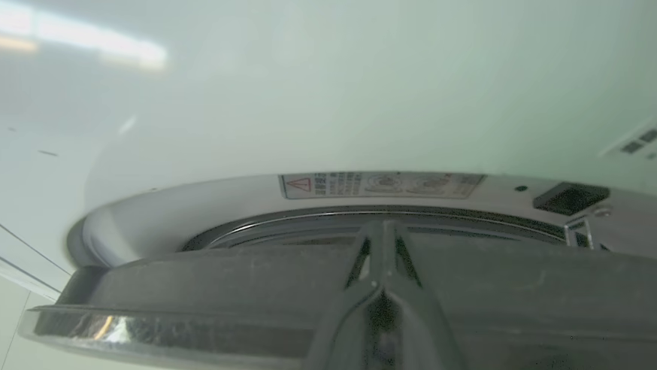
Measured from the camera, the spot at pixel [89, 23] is 9.0 centimeters away.
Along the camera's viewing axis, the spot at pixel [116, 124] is 11.9 centimeters out.
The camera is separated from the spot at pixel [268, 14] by 8.2 centimeters.
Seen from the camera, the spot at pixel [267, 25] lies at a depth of 8.4 centimeters.
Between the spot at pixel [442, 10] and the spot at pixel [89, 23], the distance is 7.7 centimeters.
